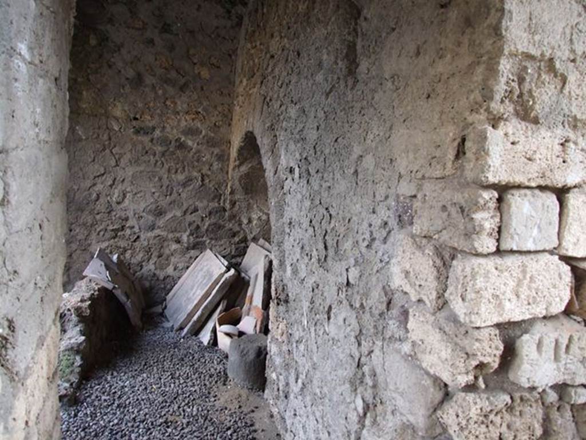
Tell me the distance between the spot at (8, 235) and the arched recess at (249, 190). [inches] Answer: approximately 109.8 in
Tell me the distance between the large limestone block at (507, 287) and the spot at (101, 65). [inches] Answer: approximately 132.1 in
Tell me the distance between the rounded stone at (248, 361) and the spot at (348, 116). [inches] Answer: approximately 67.3 in
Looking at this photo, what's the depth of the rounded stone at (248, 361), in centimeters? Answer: approximately 343.6 cm
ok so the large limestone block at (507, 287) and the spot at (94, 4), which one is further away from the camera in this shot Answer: the spot at (94, 4)
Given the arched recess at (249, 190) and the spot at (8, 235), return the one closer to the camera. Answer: the spot at (8, 235)
